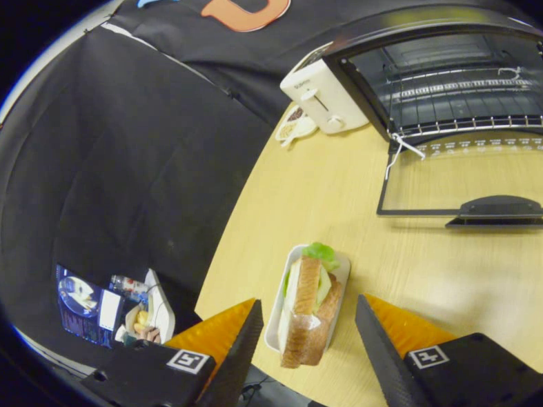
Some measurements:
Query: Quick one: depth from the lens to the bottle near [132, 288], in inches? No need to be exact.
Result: 27 in
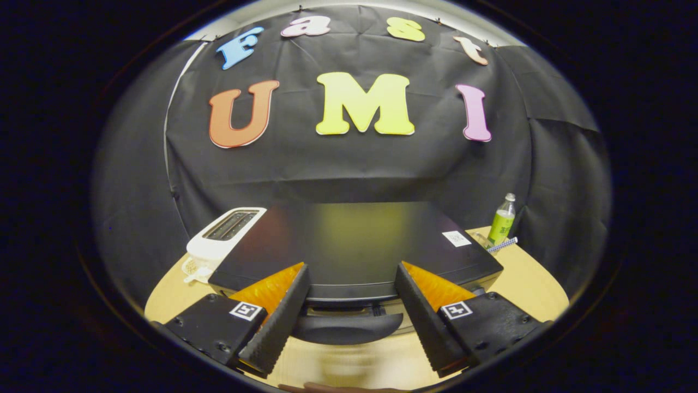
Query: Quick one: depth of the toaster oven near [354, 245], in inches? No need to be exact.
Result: 8 in
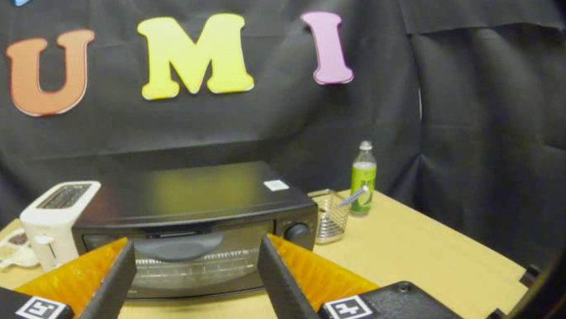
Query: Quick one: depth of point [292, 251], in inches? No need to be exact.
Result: 5 in
